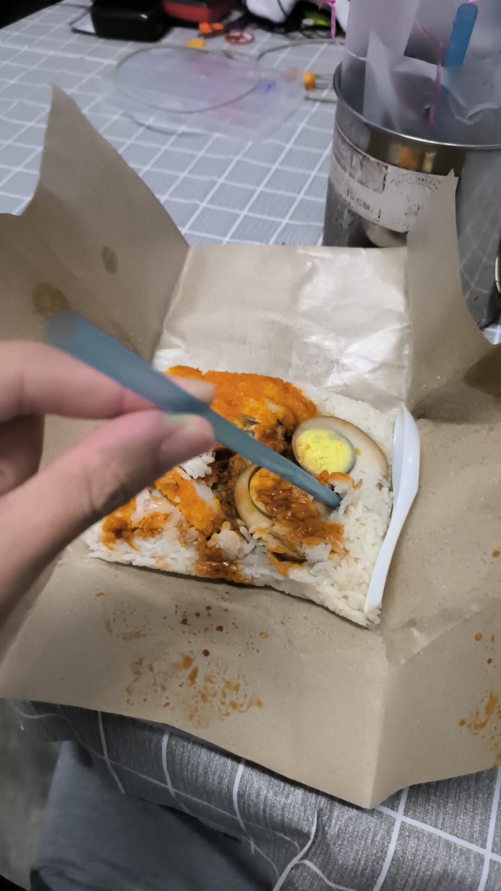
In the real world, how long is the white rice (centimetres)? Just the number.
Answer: 16.5
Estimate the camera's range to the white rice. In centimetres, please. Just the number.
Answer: 37.8
